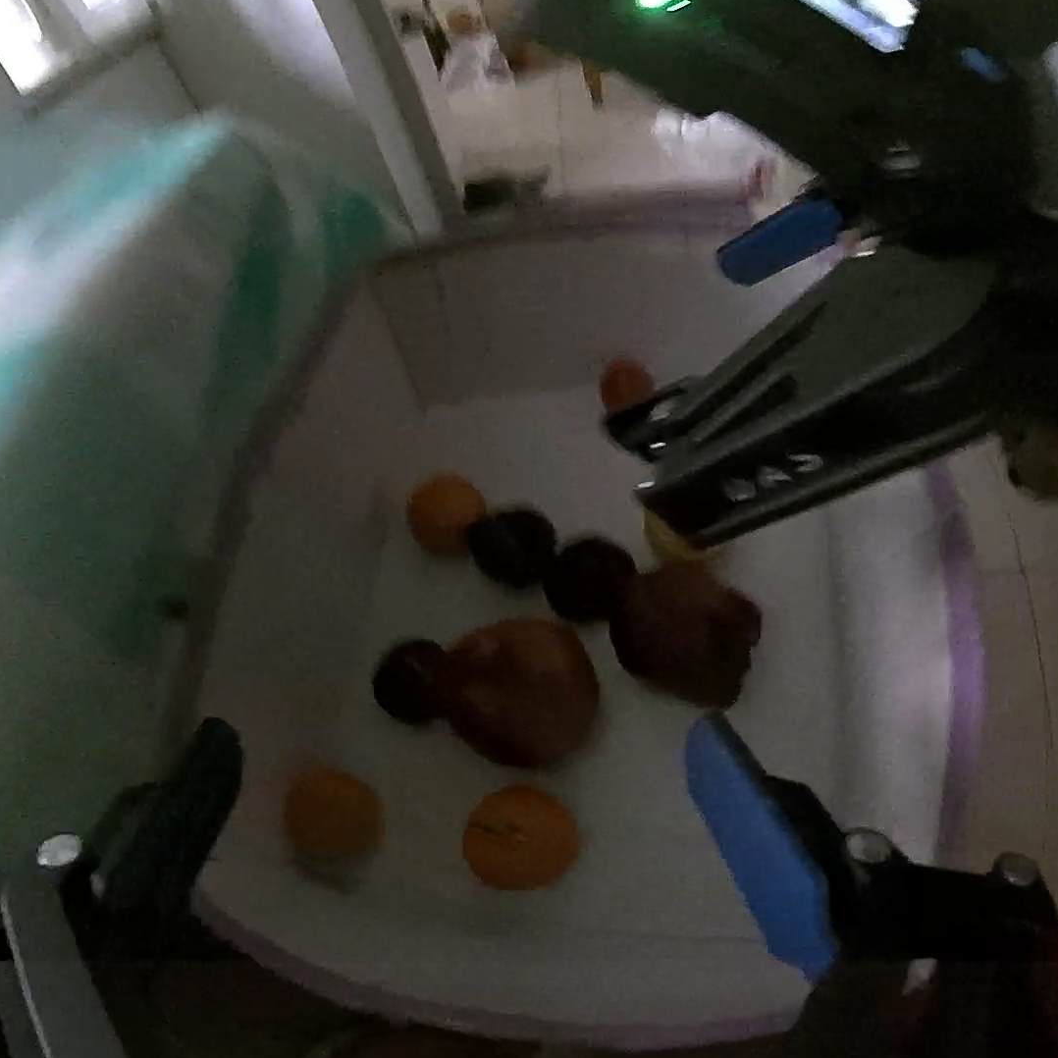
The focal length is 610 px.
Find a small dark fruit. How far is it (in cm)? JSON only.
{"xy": [508, 543], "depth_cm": 28.7}
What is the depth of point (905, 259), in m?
0.070
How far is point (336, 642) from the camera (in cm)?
29.3
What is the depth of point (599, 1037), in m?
0.112
